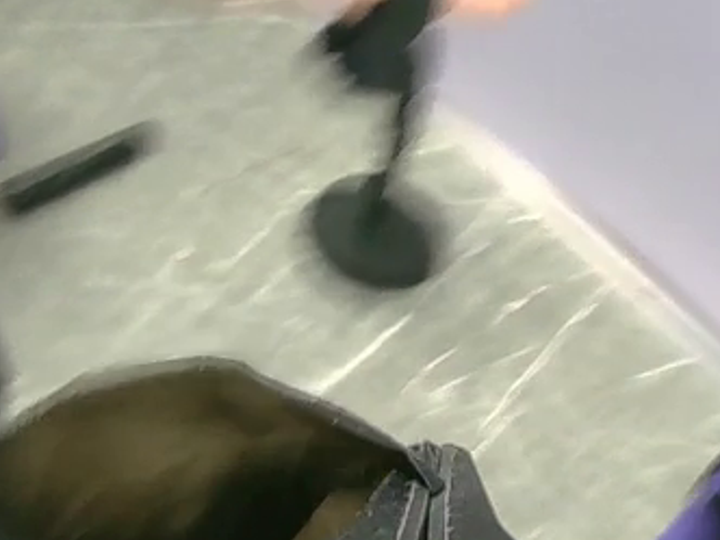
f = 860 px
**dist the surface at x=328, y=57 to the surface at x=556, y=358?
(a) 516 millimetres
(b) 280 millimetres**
(b)

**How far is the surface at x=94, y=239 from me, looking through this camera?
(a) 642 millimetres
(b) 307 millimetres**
(a)

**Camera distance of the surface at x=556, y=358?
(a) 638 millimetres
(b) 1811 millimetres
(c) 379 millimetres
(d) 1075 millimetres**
(a)

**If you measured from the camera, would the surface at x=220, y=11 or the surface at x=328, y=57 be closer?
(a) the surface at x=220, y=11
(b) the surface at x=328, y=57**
(b)

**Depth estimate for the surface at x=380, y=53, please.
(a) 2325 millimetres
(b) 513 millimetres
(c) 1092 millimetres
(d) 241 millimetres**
(b)

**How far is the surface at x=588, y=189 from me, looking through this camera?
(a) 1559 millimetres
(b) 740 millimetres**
(b)

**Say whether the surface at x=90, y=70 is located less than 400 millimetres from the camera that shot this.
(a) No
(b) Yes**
(a)

